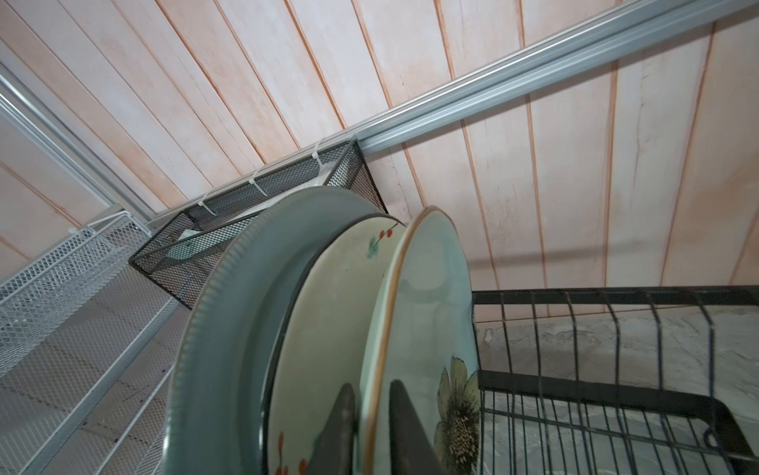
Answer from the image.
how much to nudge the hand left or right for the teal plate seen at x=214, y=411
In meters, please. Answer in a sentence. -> The left-right offset of the teal plate seen at x=214, y=411 with respect to the end effector is 0.055 meters to the left.
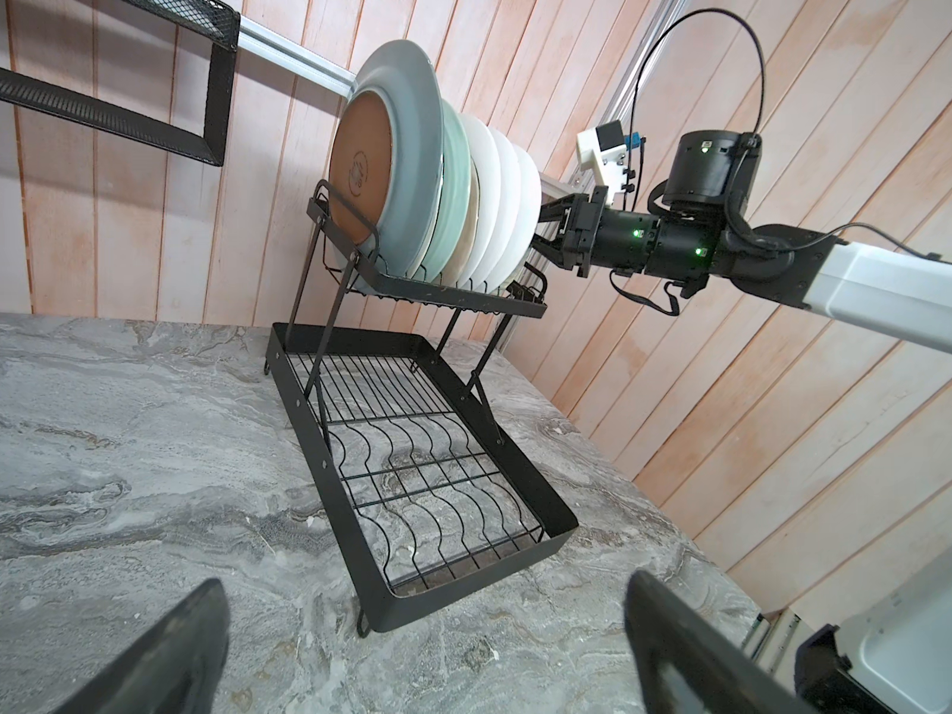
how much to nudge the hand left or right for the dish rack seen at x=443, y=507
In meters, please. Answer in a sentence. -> The left-right offset of the dish rack seen at x=443, y=507 with respect to the end effector is 0.028 meters to the right.
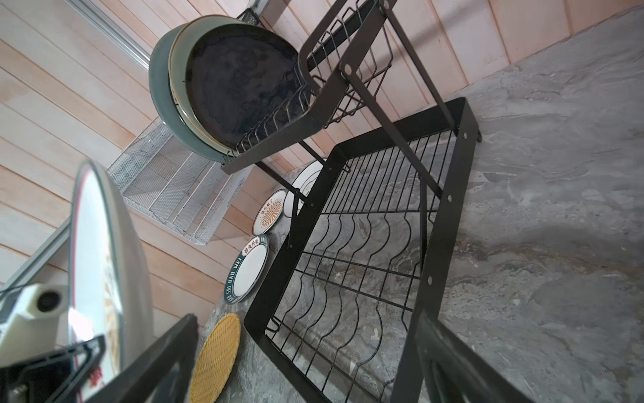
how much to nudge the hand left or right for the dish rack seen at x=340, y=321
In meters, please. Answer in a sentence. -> The left-right offset of the dish rack seen at x=340, y=321 with respect to the end effector is 0.056 meters to the right.
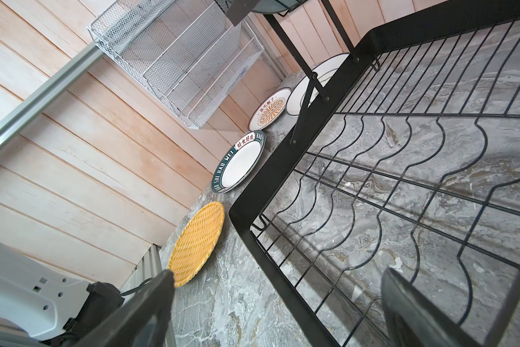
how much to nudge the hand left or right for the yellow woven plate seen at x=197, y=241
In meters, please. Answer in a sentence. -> The left-right offset of the yellow woven plate seen at x=197, y=241 with respect to the end effector is 0.173 meters to the left.
